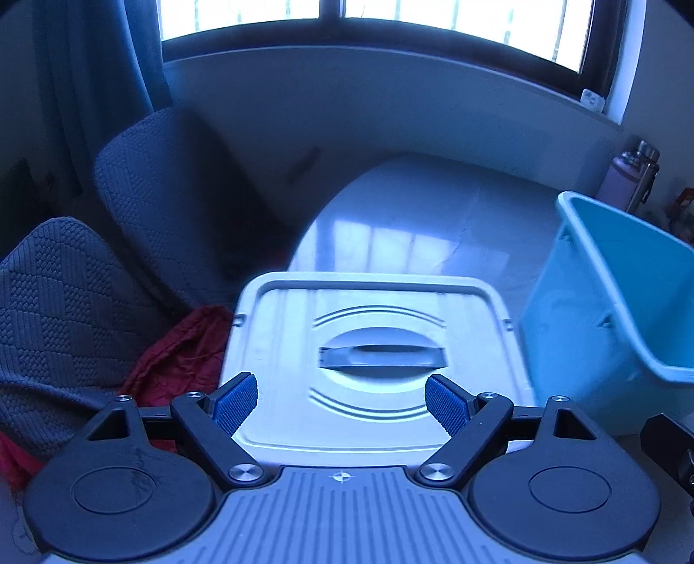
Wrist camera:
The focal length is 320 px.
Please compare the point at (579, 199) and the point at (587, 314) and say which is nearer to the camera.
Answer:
point at (587, 314)
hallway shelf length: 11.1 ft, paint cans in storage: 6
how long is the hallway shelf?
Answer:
11.1 ft
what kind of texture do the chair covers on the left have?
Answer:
quilted, woven-looking pattern
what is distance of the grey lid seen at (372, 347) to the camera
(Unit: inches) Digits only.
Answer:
13.2
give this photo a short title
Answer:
storage bin and lid on a table
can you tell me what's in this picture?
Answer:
a robot gripper is over a table with a pale lid and an open light blue bin on it, with covered chairs to the left and a window behind.
